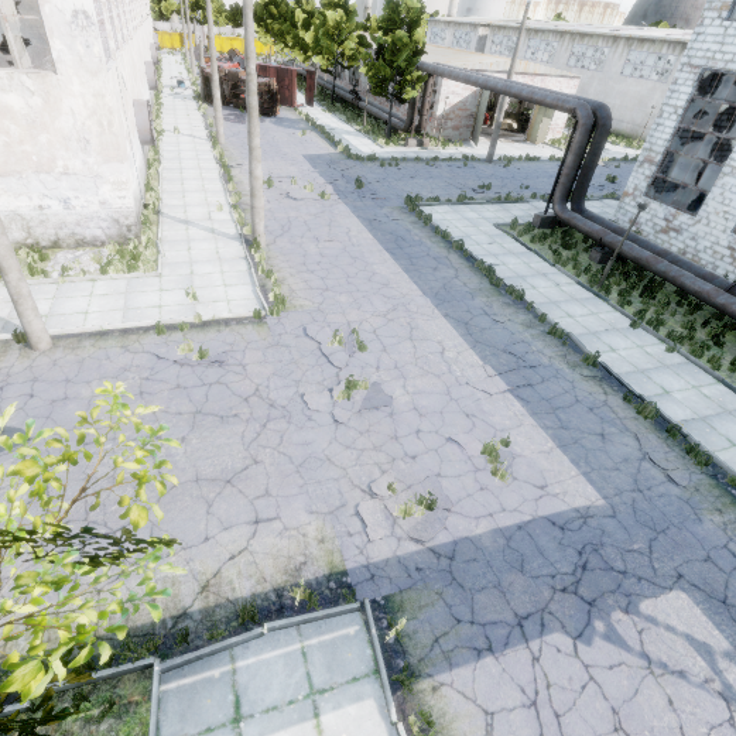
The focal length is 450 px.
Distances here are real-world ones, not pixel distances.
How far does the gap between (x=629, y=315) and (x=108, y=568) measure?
16866 mm

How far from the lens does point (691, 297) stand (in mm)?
17762

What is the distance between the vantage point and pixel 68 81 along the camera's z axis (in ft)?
43.2

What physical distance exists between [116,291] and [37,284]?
2471 millimetres

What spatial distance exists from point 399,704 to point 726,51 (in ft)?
80.2

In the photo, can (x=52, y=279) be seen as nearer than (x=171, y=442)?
No

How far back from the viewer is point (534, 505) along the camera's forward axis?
923 cm

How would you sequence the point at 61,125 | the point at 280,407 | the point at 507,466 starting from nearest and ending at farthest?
the point at 507,466
the point at 280,407
the point at 61,125

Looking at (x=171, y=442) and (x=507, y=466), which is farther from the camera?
(x=507, y=466)

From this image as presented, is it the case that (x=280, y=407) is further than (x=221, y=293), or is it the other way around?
(x=221, y=293)

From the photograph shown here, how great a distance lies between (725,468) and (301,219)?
17.3 meters

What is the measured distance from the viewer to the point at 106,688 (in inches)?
236

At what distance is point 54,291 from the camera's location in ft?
44.5

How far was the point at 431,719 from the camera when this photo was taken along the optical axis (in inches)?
230

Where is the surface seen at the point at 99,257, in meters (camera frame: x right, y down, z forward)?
(-9.49, -3.90, 15.52)

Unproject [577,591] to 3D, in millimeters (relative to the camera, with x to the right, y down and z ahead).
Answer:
(3549, 3804, 7905)

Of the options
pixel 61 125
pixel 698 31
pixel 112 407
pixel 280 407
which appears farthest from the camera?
pixel 698 31

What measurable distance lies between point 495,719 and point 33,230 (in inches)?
736

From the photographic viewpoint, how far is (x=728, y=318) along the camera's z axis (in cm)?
1665

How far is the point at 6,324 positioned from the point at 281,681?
11.9 meters

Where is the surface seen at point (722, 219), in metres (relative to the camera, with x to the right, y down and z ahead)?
(14.30, -6.03, 18.89)

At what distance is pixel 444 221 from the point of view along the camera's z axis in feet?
71.8

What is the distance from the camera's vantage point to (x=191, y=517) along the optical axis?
320 inches
